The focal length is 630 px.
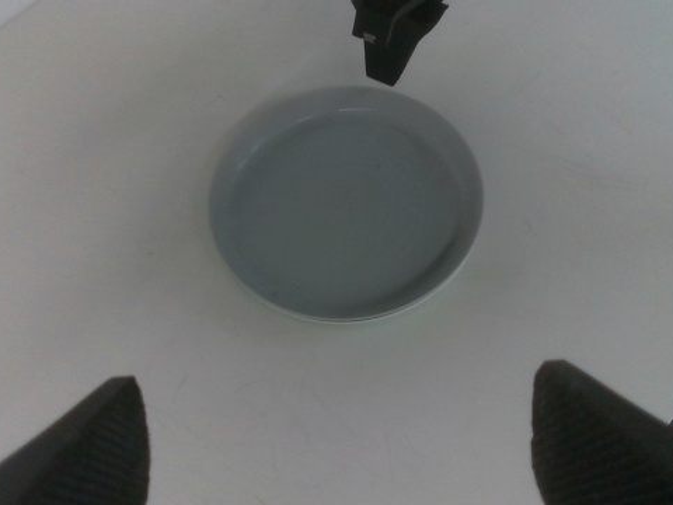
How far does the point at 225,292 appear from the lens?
435 millimetres

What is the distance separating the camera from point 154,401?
0.40 m

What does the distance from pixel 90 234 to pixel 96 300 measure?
55mm

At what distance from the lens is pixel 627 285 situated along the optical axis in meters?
0.41

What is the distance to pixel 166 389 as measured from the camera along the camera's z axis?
1.326 feet

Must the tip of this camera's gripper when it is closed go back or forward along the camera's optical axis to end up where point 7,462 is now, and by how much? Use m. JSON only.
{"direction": "back", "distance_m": 0.033}

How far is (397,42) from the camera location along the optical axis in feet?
1.16

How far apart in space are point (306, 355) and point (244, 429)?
0.195 feet

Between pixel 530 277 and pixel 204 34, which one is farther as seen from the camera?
pixel 204 34

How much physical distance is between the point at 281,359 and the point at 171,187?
0.545ft

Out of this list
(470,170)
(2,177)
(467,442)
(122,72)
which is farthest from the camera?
(122,72)

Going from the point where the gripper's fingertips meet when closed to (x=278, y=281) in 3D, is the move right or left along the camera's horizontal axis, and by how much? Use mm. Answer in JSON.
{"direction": "left", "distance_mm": 42}

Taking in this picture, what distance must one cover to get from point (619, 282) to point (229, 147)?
0.28 meters

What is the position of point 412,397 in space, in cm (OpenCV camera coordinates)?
(4.7, 8.9, 39.0)

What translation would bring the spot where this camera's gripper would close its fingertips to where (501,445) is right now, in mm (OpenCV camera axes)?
(93, 83, 253)

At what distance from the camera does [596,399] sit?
3.87 inches

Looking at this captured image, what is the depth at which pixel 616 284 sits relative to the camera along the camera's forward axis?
0.41 metres

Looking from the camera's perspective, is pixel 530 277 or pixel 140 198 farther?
pixel 140 198

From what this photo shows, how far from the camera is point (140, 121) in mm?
515

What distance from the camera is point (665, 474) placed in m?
0.08

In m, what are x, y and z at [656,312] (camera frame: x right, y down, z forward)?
(0.201, 0.037, 0.402)

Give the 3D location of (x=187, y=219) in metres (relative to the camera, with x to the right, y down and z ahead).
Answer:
(-0.110, -0.024, 0.466)

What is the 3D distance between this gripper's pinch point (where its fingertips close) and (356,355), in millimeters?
290

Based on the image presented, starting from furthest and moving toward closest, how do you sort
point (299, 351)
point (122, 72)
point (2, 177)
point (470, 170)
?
point (122, 72)
point (2, 177)
point (470, 170)
point (299, 351)

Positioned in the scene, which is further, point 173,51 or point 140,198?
point 173,51

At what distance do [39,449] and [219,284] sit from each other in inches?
13.86

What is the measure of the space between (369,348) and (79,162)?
275mm
